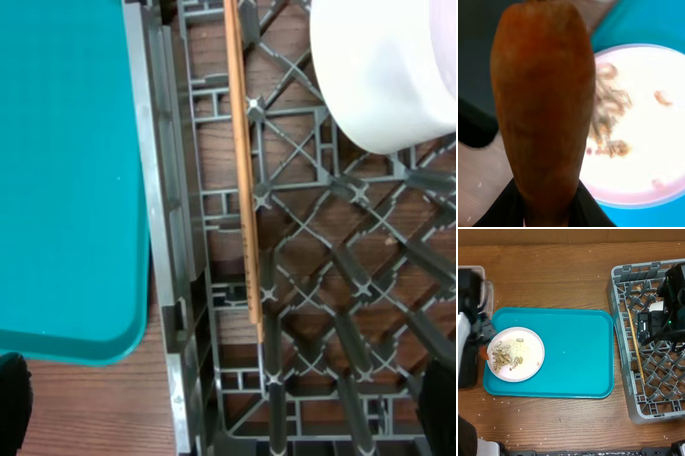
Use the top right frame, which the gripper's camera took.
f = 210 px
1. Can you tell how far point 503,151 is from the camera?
Roughly 10.6 inches
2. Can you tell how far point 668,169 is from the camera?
Roughly 10.4 inches
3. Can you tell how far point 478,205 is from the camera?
Roughly 11.6 inches
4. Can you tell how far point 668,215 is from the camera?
Roughly 11.3 inches
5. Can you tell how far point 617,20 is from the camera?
Roughly 8.7 inches
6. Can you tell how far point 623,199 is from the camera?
Roughly 10.4 inches
